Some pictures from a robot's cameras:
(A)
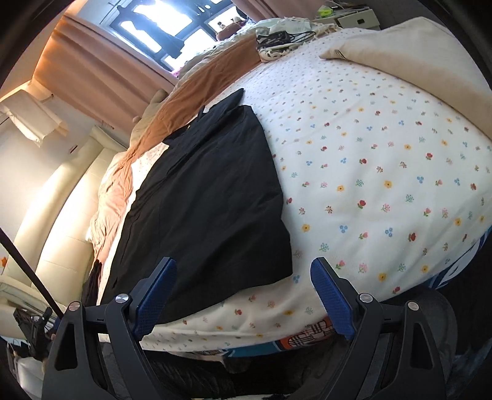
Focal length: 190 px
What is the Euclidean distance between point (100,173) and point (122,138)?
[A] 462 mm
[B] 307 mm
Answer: [A]
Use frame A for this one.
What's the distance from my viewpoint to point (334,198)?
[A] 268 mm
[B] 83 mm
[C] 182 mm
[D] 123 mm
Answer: [C]
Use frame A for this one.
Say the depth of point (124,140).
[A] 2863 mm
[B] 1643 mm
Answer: [B]
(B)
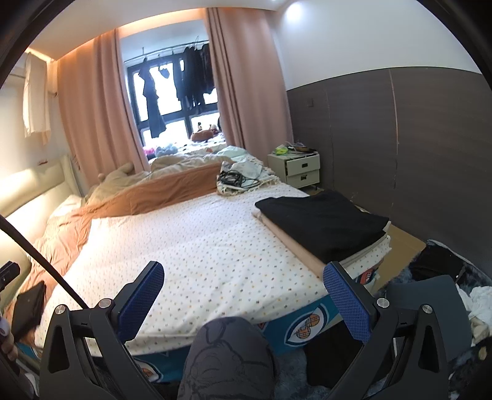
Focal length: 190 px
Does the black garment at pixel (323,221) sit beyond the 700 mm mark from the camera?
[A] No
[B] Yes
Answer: [A]
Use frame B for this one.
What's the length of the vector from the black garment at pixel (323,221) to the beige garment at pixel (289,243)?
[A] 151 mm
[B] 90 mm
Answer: [B]
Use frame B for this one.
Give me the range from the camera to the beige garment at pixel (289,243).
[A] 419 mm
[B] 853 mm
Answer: [A]
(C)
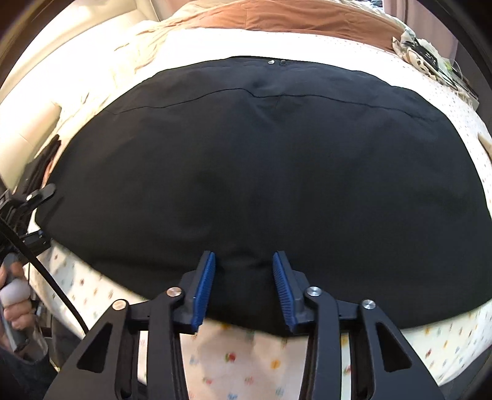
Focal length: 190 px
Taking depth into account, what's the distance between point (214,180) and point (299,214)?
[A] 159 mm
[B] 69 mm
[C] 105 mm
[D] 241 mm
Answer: [B]
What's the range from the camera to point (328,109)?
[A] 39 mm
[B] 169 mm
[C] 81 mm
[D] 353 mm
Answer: [B]
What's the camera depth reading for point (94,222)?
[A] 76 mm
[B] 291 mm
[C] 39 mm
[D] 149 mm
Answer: [D]
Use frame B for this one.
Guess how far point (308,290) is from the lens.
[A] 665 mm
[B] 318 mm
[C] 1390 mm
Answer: [B]
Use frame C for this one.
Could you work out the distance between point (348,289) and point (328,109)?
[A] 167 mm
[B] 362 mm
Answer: [A]
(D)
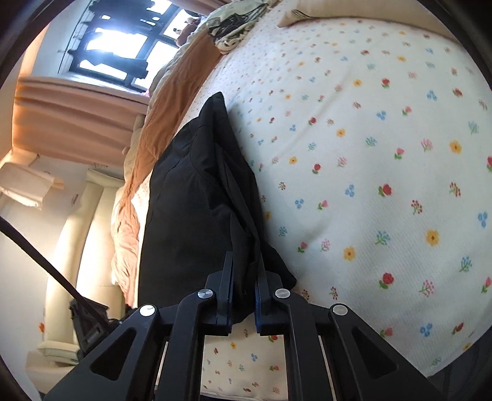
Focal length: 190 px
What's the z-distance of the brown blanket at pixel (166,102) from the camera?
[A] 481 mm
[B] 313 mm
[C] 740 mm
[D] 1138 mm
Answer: [C]
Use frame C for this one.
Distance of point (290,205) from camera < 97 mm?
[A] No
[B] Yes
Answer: [A]
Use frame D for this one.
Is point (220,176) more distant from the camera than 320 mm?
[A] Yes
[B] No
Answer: [B]
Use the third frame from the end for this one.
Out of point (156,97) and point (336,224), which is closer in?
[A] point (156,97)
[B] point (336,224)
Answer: [B]
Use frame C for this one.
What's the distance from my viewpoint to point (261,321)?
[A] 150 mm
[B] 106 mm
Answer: [B]
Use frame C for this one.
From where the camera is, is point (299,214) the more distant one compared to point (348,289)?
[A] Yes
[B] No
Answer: [A]
